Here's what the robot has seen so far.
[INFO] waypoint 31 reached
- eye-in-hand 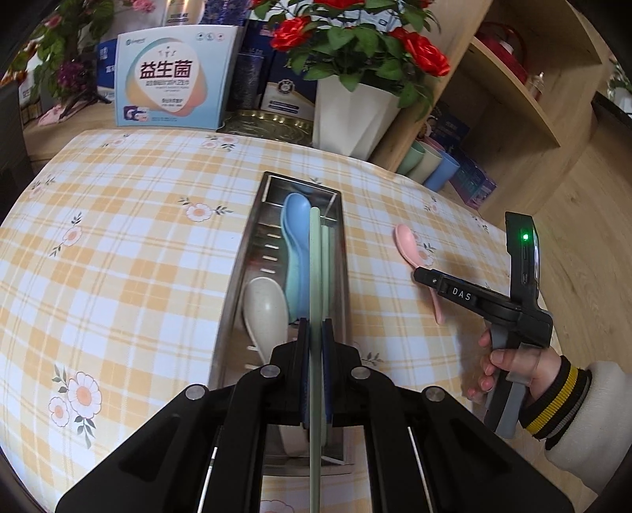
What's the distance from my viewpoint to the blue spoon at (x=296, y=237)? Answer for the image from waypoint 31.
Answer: 24.7 centimetres
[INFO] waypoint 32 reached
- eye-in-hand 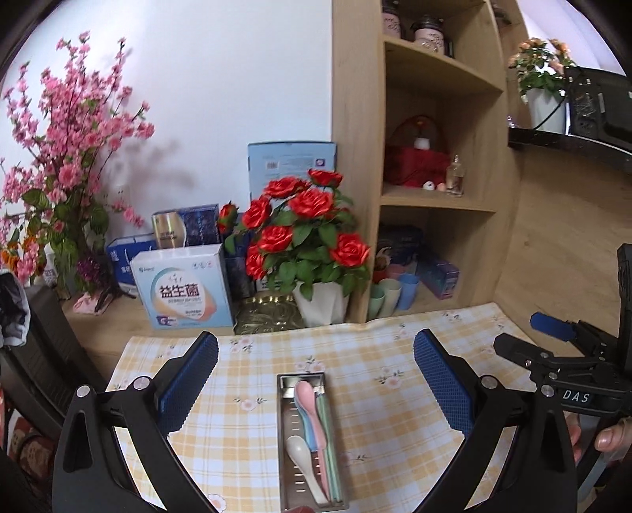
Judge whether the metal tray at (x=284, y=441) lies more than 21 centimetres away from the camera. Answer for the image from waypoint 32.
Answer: yes
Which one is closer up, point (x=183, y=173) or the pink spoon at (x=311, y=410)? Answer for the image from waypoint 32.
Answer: the pink spoon at (x=311, y=410)
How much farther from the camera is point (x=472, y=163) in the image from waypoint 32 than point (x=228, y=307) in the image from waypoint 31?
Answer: 47.0 centimetres
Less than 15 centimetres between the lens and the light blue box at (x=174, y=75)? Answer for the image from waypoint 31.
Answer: no
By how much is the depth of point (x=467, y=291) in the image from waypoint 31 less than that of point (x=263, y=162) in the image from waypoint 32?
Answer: 50.1 centimetres
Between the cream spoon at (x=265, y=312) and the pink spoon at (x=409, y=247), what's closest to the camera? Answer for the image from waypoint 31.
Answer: the cream spoon
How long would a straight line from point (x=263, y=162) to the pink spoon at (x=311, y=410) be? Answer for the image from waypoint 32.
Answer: 67.0 centimetres
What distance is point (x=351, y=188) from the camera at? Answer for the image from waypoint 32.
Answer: 61.3 centimetres
